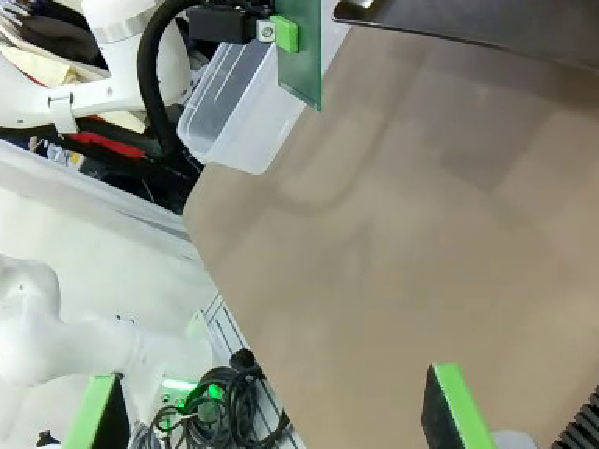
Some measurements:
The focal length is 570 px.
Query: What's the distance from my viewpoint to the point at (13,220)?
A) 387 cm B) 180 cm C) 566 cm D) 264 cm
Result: B
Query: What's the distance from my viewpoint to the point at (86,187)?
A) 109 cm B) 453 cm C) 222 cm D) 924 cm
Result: C
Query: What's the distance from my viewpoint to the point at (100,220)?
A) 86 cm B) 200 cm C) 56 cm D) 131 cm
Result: B
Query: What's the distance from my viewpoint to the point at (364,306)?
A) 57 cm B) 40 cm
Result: A
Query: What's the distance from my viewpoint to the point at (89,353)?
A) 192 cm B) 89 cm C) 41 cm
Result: B
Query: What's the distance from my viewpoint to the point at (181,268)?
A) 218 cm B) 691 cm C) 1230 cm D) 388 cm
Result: A
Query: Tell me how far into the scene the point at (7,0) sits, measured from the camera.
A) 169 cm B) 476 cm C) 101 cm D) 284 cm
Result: A
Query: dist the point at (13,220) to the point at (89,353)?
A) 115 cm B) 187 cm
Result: A
